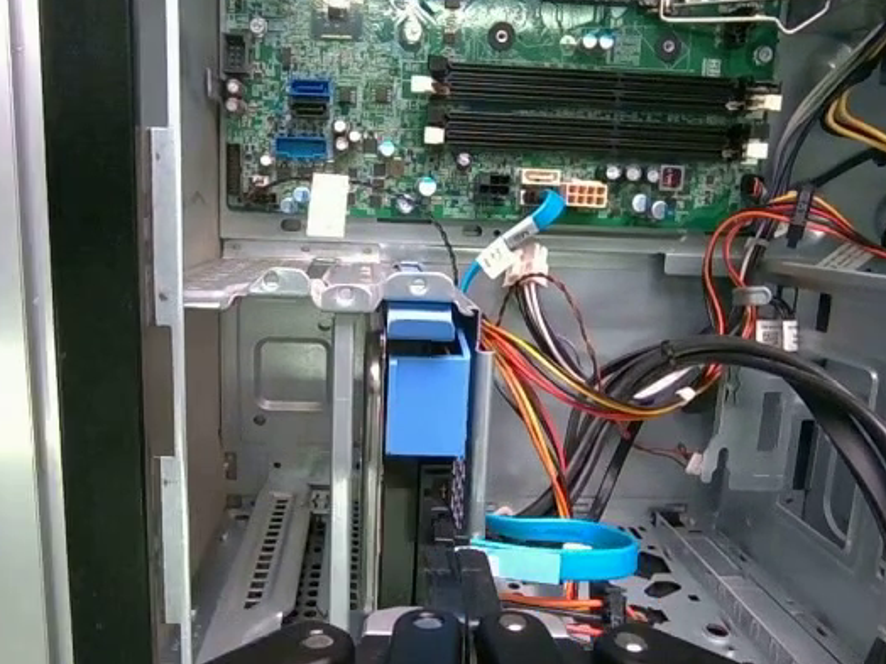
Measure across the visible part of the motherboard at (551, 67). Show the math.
Actual size ≈ 24.5 cm
Edges: (222, 63), (771, 70)
Size in pixels = √((771 - 222)² + (70 - 63)²) = 549 px
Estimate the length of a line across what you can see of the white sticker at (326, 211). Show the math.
Actual size ≈ 2.3 cm
Edges: (325, 235), (330, 174)
Size in pixels = √((330 - 325)² + (235 - 174)²) = 61 px
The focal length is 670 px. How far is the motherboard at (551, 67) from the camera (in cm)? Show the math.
Distance from the camera = focal length × actual size / size in pixels = 670 × 24.5 / 549 = 29.9 cm
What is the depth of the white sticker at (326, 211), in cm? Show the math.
Distance from the camera = focal length × actual size / size in pixels = 670 × 2.3 / 61 = 25.3 cm
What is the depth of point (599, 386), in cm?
28.1
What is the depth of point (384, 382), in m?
0.173
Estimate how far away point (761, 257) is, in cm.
29.9
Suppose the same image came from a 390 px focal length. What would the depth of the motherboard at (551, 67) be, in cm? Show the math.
Distance from the camera = focal length × actual size / size in pixels = 390 × 24.5 / 549 = 17.4 cm
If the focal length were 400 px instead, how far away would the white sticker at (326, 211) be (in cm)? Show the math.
Distance from the camera = focal length × actual size / size in pixels = 400 × 2.3 / 61 = 15.1 cm
